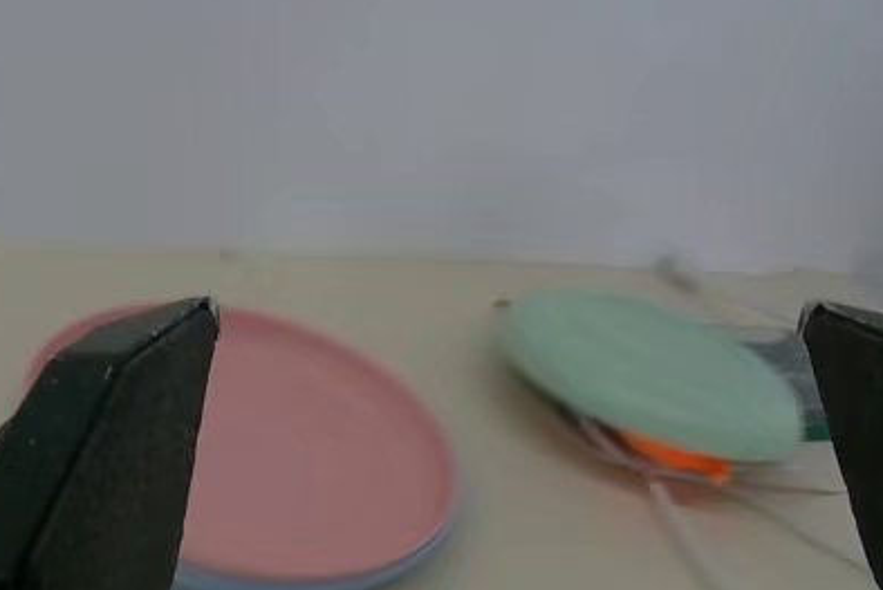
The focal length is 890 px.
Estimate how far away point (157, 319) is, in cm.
8.9
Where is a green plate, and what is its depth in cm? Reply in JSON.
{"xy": [565, 351], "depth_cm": 49.8}
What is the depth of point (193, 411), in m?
0.095
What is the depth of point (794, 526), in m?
0.494
